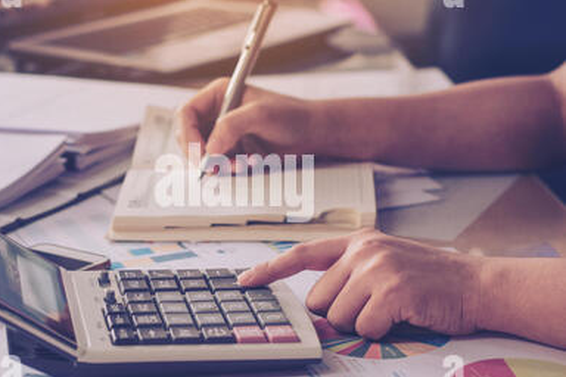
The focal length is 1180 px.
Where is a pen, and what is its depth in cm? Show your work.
Location: (245, 64)
Edges: (201, 178), (270, 0)
Span in the image = sqrt((270 - 201)**2 + (178 - 0)**2) = 191 px
Physical span ~ 13.6 cm
Distance from the camera = focal length * physical span / span in the image = 1180 * 13.6 / 191 = 84.0 cm
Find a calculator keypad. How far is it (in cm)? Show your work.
Location: (190, 309)
Edges: (103, 301), (286, 317)
Span in the image = sqrt((286 - 103)**2 + (317 - 301)**2) = 184 px
Physical span ~ 9.8 cm
Distance from the camera = focal length * physical span / span in the image = 1180 * 9.8 / 184 = 62.8 cm
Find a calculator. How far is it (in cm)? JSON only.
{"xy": [140, 317], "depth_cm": 62.0}
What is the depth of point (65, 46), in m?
1.160
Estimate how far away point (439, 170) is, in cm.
87.2
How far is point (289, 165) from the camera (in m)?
0.831
